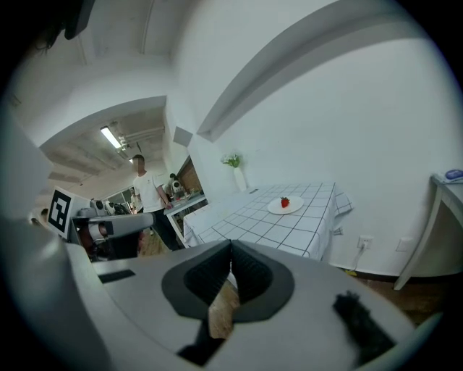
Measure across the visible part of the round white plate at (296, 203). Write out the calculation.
True size ≈ 14.7 cm
Edge pixels: (267, 208), (303, 202)
Size in the image = sqrt((303 - 267)^2 + (208 - 202)^2) = 36 px
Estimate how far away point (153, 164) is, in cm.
360.6
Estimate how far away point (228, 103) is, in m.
0.69
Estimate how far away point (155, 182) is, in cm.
130.6
